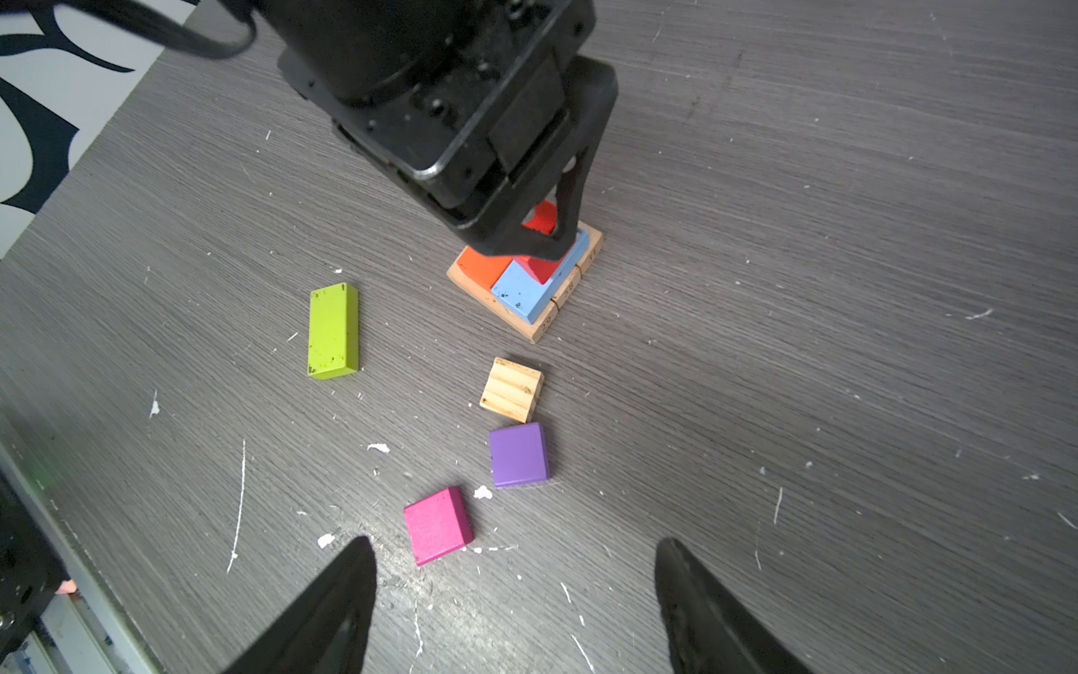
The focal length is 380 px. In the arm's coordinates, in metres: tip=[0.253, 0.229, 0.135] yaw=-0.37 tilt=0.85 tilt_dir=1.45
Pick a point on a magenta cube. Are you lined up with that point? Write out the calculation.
Magenta cube: pixel (437, 526)
Going straight down, the gripper lands at: (575, 516)
Gap right in the picture ≈ -0.074 m
Gap up in the picture ≈ -0.004 m
Picture right, in the arm's axes = (cos(yaw), sin(yaw)) = (cos(-0.37), sin(-0.37)) = (0.932, -0.362)
Picture up, in the arm's axes = (-sin(yaw), cos(yaw)) = (0.362, 0.932)
Move = gap right * picture right + gap up * picture up = -0.074 * (0.932, -0.362) + (-0.004) * (0.362, 0.932) = (-0.070, 0.023) m
Target = tip + move = (0.253, 0.229) + (-0.070, 0.023) = (0.183, 0.252) m
Length of the move = sqrt((-0.070)^2 + 0.023^2) = 0.074 m
Lined up (within 0.02 m)? 0.074 >= 0.02, so no
